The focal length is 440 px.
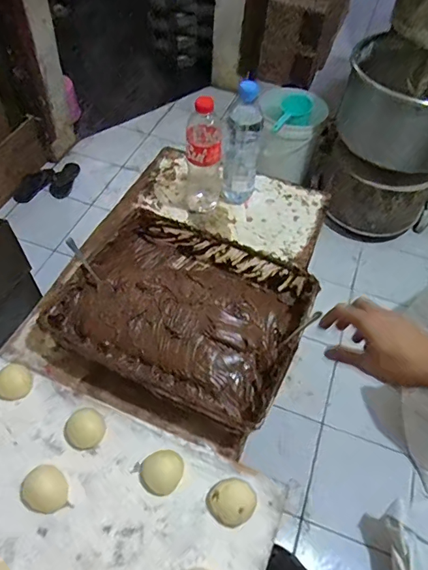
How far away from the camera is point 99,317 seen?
0.701 m

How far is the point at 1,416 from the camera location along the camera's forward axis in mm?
611

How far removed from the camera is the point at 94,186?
2217 millimetres

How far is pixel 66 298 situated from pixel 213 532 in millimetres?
397

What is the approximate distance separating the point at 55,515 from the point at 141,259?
43.4cm

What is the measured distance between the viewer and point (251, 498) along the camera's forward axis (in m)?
0.553

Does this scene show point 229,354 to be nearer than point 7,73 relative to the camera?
Yes

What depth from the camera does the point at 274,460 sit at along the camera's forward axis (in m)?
0.590

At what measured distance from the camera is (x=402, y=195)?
5.657ft

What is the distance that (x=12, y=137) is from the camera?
2153 millimetres

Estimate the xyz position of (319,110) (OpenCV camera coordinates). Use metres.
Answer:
(0.482, -0.799, 2.001)

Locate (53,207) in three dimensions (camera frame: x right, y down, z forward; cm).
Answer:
(-78.7, -38.3, 214.9)

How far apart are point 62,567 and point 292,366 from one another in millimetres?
374

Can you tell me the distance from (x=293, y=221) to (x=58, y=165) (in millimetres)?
1744

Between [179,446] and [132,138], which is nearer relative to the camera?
[179,446]

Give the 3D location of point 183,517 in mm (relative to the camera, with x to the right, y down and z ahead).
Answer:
(-39, 290, 546)

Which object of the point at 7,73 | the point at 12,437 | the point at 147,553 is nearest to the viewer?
the point at 147,553

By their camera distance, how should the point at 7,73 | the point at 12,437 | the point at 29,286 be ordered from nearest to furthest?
1. the point at 12,437
2. the point at 29,286
3. the point at 7,73

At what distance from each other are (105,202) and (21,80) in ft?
2.156

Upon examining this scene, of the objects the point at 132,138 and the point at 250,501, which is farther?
the point at 132,138

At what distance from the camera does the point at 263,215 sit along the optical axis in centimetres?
89.9

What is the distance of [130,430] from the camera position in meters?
0.605

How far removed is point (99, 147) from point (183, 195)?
165.9 centimetres
